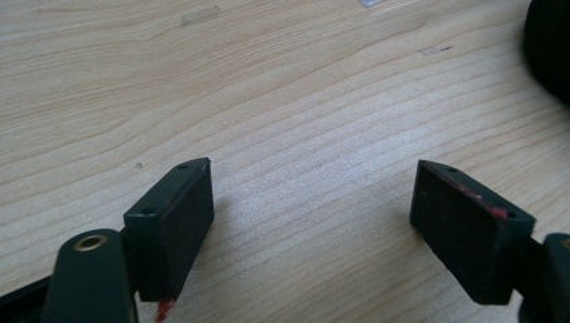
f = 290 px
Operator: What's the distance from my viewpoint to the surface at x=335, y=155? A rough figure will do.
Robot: The camera is 12 centimetres from the surface at x=335, y=155.
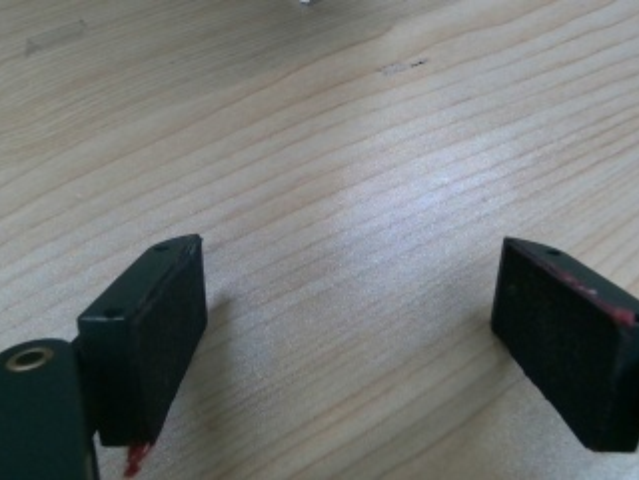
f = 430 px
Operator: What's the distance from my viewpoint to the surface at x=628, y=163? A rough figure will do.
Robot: The camera is 13 centimetres from the surface at x=628, y=163.
